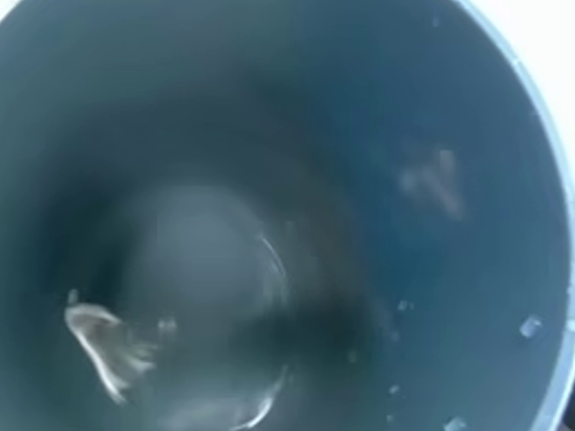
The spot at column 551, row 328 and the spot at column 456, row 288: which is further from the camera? spot at column 456, row 288
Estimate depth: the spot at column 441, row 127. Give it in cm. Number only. 10.2
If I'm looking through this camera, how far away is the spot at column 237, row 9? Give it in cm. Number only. 10.0
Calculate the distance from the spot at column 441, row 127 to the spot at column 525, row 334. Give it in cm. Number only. 2.9
